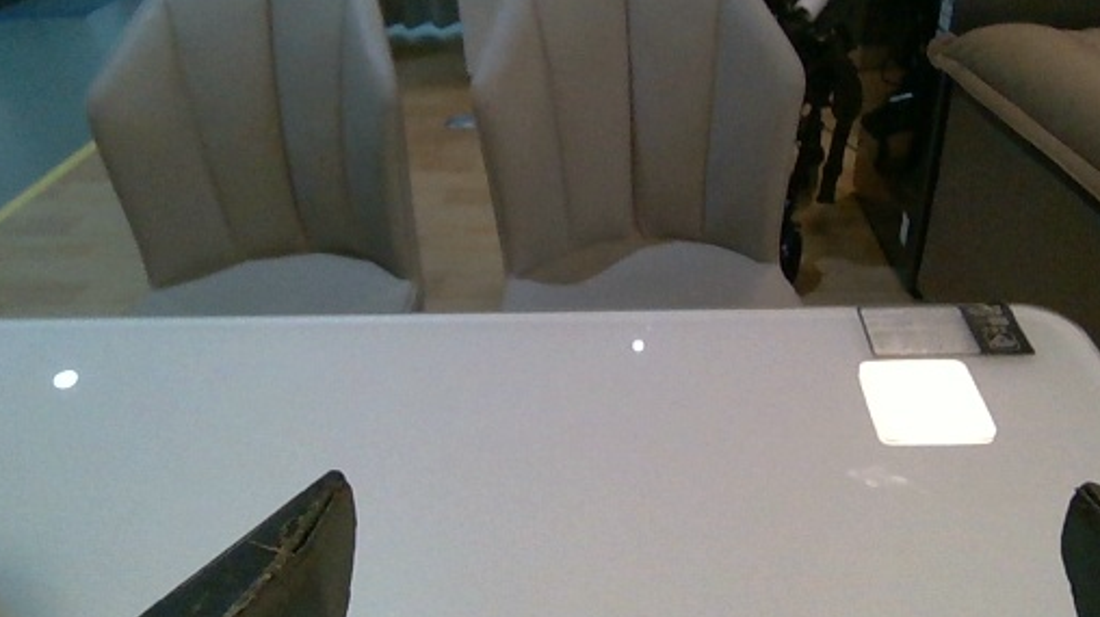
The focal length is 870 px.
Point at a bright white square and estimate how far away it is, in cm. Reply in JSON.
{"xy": [923, 401], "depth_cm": 68.4}
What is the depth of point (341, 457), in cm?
64.1
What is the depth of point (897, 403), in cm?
68.2
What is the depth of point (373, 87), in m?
1.11
